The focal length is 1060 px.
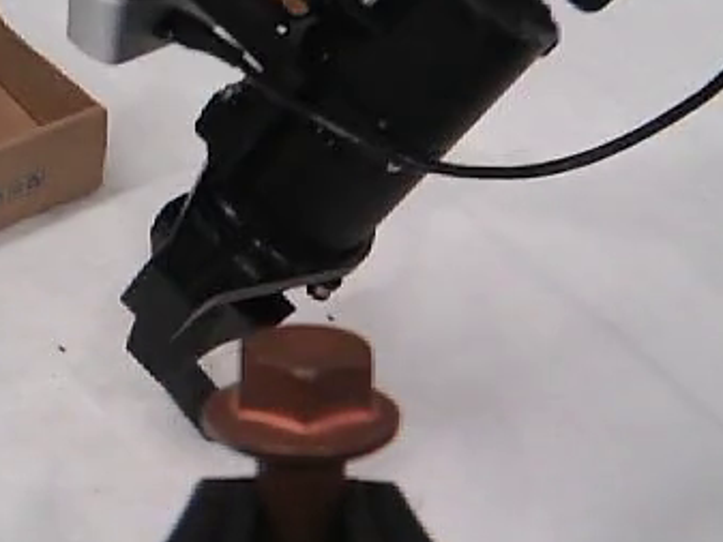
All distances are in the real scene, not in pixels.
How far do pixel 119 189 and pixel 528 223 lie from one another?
228 millimetres

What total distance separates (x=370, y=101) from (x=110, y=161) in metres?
0.311

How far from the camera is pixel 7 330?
19.95 inches

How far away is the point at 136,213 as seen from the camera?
57.1cm

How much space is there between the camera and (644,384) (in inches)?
21.26

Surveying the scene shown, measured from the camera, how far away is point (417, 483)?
18.44 inches

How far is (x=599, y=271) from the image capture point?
0.583 meters

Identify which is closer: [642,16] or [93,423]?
[93,423]

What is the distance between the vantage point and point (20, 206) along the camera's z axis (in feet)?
1.685

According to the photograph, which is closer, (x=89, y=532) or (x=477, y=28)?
(x=477, y=28)

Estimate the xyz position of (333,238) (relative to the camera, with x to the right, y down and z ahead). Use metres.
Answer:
(-0.009, -0.011, 0.353)

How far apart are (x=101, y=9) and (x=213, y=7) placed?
32 millimetres

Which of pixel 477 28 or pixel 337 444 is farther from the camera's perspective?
pixel 477 28

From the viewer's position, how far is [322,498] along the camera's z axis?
0.347 ft

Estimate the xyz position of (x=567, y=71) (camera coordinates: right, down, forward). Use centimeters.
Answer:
(12.9, -12.6, 68.0)

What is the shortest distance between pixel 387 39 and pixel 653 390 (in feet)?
0.978

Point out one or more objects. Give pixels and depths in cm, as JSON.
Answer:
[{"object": "copper-coloured hex-head bolt", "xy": [294, 418], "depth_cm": 10.5}]

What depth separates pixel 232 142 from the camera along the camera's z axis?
0.339 meters
